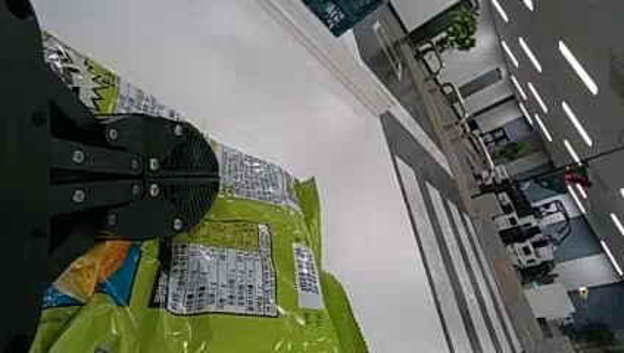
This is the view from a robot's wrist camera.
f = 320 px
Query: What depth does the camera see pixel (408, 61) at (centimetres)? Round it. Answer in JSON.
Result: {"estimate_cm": 758}
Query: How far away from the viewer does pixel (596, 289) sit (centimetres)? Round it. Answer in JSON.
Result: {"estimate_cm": 1108}
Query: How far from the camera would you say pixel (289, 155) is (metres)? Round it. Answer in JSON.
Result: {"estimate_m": 0.35}
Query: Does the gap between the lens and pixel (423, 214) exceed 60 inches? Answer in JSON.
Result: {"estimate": true}
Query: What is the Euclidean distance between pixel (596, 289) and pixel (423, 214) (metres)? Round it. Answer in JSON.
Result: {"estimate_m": 12.02}
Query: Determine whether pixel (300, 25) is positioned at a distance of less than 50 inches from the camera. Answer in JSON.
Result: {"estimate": true}
